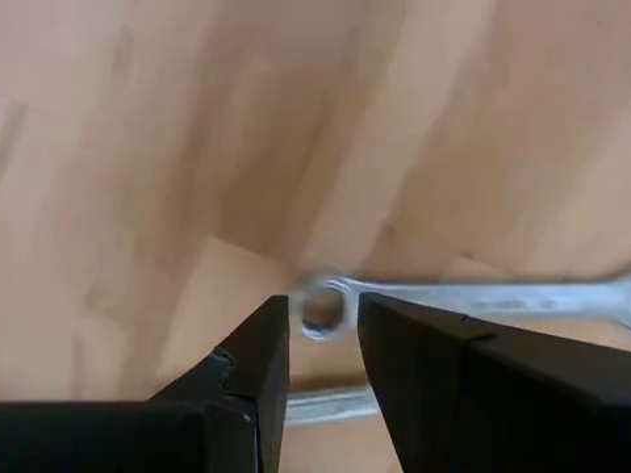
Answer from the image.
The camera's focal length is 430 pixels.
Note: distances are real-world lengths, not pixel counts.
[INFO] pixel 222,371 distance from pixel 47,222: 3.5 inches.
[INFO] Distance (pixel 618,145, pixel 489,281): 2.1 inches.
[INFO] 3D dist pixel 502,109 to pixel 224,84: 3.1 inches.
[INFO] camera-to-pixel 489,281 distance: 5.6 inches.
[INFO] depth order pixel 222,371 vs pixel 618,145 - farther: Pixel 618,145.
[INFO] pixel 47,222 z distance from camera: 4.8 inches.
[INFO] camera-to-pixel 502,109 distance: 4.8 inches.
